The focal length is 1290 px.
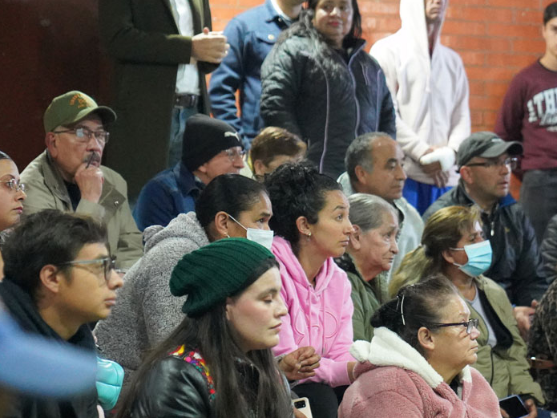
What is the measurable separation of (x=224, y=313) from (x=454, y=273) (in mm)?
1864

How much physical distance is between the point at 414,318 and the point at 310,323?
663mm

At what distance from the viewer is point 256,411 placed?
3.31 m

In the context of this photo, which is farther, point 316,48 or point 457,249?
point 316,48

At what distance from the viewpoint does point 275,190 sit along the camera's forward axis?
474cm

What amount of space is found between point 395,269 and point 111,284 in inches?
93.3

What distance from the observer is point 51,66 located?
6533mm

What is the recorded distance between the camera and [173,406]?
317 cm

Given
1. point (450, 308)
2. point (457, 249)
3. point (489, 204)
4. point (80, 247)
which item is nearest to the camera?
point (80, 247)

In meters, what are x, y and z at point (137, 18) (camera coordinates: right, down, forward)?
(-0.68, -0.92, 6.33)

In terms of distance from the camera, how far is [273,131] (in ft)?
18.6

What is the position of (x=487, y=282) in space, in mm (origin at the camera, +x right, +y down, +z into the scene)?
(830, 292, 5095)

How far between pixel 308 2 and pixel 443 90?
126cm

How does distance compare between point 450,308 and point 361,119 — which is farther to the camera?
point 361,119

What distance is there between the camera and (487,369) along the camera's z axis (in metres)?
4.84

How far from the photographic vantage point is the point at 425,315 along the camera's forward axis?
12.8 feet

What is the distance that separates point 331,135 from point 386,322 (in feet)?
8.23

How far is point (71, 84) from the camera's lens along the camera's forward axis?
6599 mm

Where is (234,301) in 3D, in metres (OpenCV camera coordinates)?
(-0.11, 0.24, 3.38)

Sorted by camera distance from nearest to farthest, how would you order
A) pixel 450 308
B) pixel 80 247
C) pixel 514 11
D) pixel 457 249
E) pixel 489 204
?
pixel 80 247, pixel 450 308, pixel 457 249, pixel 489 204, pixel 514 11

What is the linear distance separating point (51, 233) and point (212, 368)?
525 mm

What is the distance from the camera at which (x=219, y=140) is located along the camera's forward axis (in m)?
5.25
